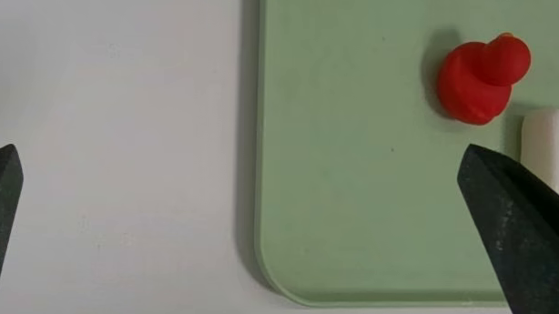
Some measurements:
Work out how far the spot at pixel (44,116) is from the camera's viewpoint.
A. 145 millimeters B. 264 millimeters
B. 264 millimeters
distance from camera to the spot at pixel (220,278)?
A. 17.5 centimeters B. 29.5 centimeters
B. 29.5 centimeters
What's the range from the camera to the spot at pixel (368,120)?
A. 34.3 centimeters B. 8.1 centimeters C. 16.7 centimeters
A. 34.3 centimeters
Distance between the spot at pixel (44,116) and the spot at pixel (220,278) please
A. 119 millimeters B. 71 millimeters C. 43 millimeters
A. 119 millimeters
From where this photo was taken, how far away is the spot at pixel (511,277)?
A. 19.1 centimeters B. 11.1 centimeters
B. 11.1 centimeters
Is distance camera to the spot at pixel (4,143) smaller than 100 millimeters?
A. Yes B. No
B. No
